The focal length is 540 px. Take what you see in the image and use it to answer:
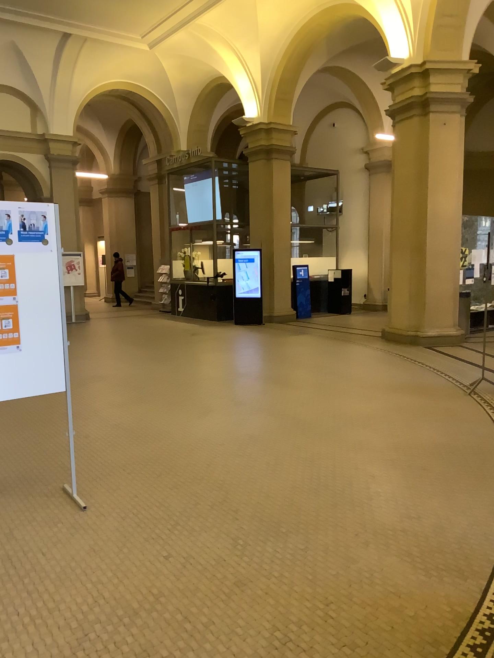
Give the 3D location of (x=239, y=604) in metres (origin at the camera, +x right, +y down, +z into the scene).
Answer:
(-0.03, 1.28, 2.47)

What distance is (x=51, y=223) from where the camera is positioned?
3.42 meters

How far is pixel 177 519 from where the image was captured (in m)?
3.29

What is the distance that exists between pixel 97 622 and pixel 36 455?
7.23ft

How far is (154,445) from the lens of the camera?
4.59 metres

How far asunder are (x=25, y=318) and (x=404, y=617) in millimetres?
2624

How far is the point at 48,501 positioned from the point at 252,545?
1.43 metres

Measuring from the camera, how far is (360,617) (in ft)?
7.81

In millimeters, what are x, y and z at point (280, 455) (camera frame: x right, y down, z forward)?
(274, 1060, 4332)

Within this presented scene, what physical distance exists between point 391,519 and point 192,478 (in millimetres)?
1411

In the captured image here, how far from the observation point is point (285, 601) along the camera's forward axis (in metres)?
2.49

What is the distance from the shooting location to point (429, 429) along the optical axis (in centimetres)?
482

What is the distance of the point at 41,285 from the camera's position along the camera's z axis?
339cm

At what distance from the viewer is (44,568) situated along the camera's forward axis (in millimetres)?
2783

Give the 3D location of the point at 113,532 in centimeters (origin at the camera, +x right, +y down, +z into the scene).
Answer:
(-76, 121, 314)

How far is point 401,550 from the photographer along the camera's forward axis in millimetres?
2906
